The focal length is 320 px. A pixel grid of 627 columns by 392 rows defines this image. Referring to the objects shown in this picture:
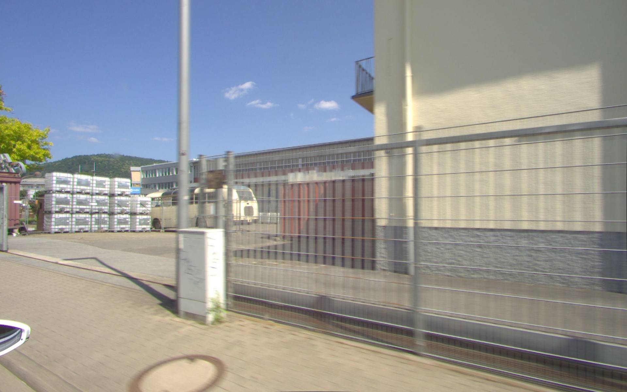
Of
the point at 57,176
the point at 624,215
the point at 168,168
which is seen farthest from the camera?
the point at 168,168

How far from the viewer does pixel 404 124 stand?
6.78 metres

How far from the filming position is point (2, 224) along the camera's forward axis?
34.0 ft

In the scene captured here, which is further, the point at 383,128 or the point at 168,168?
the point at 168,168

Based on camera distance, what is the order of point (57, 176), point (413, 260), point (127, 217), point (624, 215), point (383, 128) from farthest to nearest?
point (127, 217), point (57, 176), point (383, 128), point (413, 260), point (624, 215)

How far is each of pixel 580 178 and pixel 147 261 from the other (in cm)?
992

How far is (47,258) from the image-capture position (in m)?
8.71

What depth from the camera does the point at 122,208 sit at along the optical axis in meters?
20.9

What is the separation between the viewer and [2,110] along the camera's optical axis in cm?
2514

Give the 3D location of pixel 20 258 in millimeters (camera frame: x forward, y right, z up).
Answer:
(8594, -7880, -1451)

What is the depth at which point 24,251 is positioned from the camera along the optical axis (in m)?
9.97

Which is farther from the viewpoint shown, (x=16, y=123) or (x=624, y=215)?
(x=16, y=123)

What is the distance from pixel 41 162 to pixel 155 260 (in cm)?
2809

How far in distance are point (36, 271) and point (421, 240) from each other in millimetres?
8157

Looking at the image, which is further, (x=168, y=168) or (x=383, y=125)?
(x=168, y=168)

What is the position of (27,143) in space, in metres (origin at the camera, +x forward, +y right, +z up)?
(25.21, -22.49, 4.41)

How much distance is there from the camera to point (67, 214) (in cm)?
1889

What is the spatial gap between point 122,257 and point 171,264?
2.20 meters

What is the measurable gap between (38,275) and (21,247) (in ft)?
21.2

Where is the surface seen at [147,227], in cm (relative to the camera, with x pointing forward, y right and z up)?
(2163, -1120, -168)

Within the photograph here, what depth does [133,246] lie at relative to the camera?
12.5m

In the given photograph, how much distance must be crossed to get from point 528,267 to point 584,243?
2.90 ft

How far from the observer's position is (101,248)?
1161 cm
